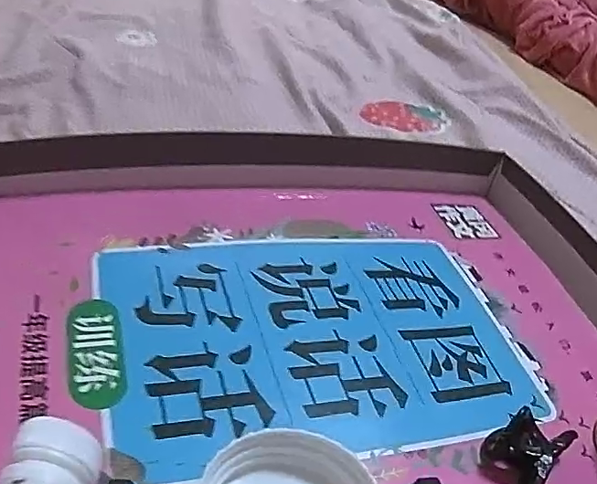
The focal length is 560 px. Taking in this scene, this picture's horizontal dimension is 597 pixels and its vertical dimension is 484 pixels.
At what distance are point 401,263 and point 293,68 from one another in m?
0.250

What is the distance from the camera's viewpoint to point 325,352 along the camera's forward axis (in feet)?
0.657

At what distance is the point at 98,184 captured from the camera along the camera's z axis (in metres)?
0.256

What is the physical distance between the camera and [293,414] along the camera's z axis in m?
0.175

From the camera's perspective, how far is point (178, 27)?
18.99 inches

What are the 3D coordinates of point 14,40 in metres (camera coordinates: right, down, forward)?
(-0.237, -0.183, 0.417)

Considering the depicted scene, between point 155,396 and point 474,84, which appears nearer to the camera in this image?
point 155,396

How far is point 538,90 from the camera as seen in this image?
65.2 centimetres

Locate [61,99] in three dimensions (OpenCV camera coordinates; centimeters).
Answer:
(-15.7, -10.2, 34.9)

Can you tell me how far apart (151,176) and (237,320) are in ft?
0.321

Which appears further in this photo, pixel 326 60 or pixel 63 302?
pixel 326 60

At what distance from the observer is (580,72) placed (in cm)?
72.0

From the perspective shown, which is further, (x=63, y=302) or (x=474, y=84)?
(x=474, y=84)

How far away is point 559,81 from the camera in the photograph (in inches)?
29.25

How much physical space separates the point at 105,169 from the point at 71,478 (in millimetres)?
169

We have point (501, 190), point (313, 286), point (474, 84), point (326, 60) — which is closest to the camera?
point (313, 286)

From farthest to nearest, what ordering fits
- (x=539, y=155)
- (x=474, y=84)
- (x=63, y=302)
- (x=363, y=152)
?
(x=474, y=84) → (x=539, y=155) → (x=363, y=152) → (x=63, y=302)

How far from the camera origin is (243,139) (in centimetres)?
27.5

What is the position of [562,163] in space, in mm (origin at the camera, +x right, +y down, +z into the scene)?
(224, -74, 441)

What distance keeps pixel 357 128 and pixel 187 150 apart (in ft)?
0.525

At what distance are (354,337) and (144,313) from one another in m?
0.079

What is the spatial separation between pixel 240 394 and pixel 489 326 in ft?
0.388

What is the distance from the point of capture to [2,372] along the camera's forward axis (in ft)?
0.540
